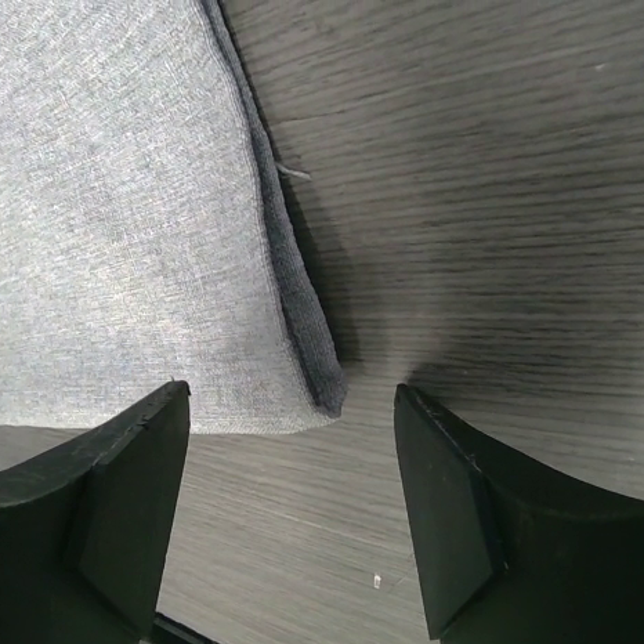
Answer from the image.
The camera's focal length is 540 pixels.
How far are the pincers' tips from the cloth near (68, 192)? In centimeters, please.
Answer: Looks like 11.1 centimeters.
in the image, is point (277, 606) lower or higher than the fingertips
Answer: Point (277, 606) is lower in the image.
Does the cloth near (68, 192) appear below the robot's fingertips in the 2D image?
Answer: No.
